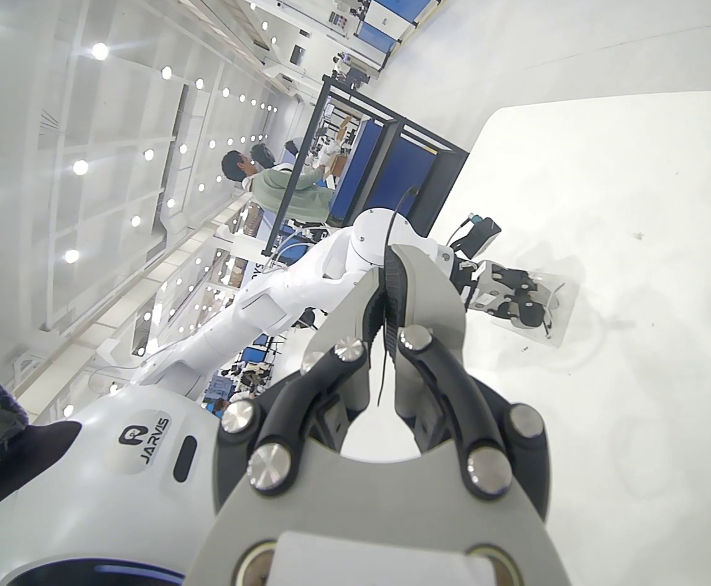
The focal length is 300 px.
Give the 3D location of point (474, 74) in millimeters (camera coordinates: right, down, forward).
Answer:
(1052, -1883, 2307)

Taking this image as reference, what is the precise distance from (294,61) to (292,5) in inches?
54.80

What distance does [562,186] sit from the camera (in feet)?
1.410

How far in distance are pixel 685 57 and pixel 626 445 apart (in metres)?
1.451

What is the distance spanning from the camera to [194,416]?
0.517 m

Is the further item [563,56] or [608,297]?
[563,56]

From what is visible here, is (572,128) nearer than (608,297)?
No

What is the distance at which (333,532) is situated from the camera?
0.182 feet

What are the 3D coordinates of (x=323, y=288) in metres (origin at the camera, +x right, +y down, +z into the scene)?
(-0.035, -0.006, 0.399)

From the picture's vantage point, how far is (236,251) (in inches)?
255.37

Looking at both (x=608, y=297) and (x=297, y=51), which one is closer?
(x=608, y=297)

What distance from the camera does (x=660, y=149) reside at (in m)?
0.301

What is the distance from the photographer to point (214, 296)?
6498 mm

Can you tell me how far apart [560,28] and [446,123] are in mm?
1118

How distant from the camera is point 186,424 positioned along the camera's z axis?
49.3 centimetres

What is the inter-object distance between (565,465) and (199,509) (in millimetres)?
473

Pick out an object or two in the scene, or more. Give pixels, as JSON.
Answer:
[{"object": "thin black zip tie", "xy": [392, 220]}]

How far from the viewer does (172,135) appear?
201.46 inches
